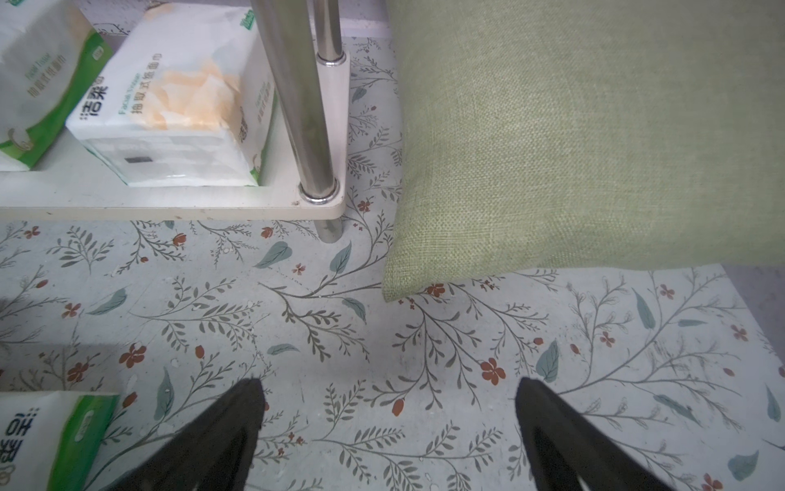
How far does the white tissue pack at 170,116 sit from the gripper fingertips? (Unit: cm) -> 18.2
Is the pale green fabric pillow at 595,118 higher or lower than the gripper's aim point in the wrist camera, and by what distance? (Unit: cm) Count up as positive. -> 7.5
what sideways move puts the gripper in line with the pale green fabric pillow at 595,118? (Unit: cm) Positive means right. -> 12.6
